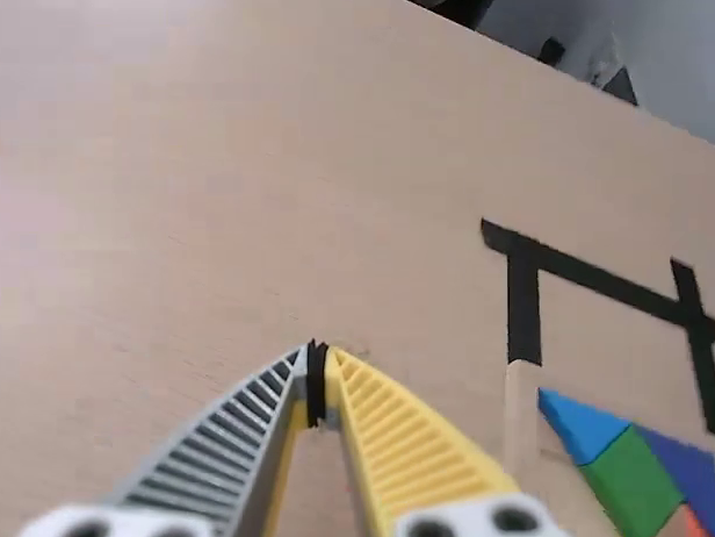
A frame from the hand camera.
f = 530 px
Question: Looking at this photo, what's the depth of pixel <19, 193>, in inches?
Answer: Maybe 7.5 inches.

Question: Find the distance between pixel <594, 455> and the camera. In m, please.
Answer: It's about 0.223 metres away.

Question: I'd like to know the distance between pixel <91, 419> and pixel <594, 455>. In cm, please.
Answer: I'd say 19.2 centimetres.

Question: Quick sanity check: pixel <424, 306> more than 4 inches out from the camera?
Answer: yes

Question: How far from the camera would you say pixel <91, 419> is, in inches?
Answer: 6.3 inches from the camera.

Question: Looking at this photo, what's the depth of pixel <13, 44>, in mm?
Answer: It's roughly 217 millimetres from the lens.

